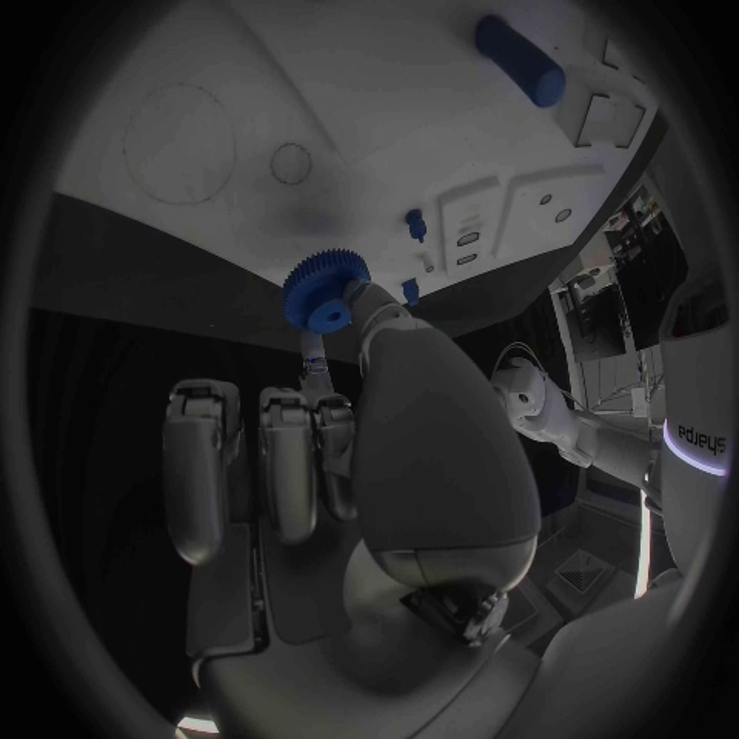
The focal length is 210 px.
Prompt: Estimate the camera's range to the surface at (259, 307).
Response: 223 millimeters

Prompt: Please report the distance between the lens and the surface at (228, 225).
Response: 110 millimeters

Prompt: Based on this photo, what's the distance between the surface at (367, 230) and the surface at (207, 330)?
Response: 230 millimeters

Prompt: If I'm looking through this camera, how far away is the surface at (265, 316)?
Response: 248 millimeters

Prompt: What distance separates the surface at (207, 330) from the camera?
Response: 227 millimeters

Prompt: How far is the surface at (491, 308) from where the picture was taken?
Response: 454 millimeters

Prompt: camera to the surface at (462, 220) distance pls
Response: 151 millimeters

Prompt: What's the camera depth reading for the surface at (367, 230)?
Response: 157 millimeters

